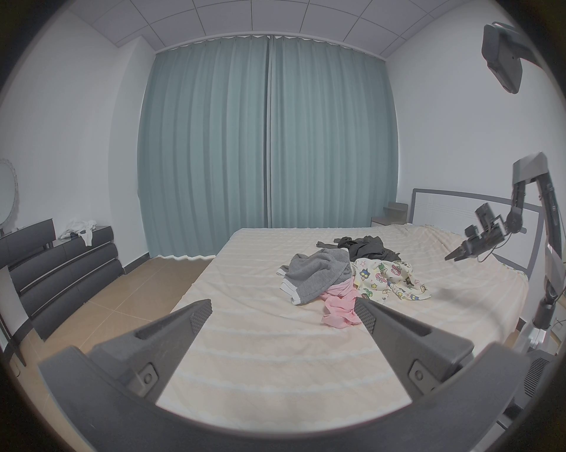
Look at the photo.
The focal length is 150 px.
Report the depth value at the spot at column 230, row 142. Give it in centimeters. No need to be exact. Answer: 142
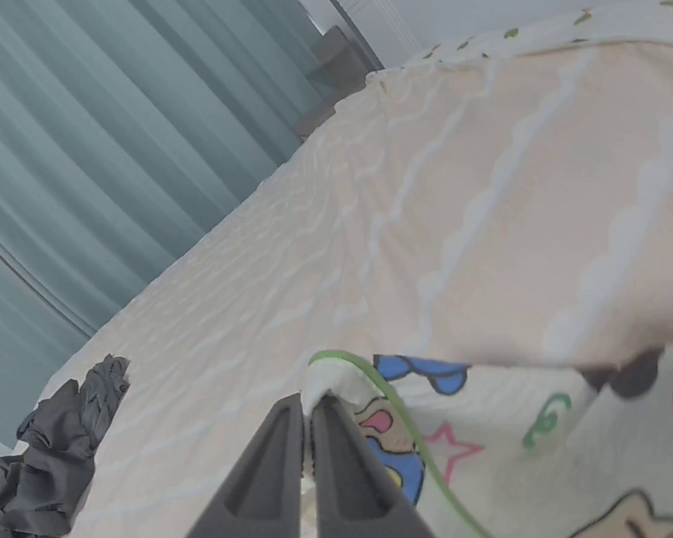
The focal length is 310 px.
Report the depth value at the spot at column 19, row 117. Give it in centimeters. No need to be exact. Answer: 79
